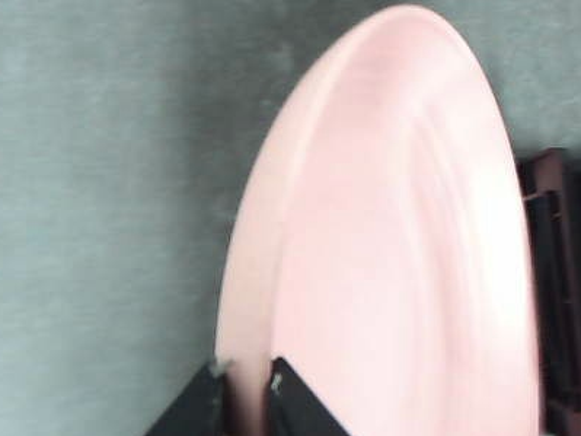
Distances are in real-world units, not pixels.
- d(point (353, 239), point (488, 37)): 18.4 centimetres
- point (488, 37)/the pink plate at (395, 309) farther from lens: point (488, 37)
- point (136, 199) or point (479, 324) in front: point (479, 324)
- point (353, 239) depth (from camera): 17.5 centimetres
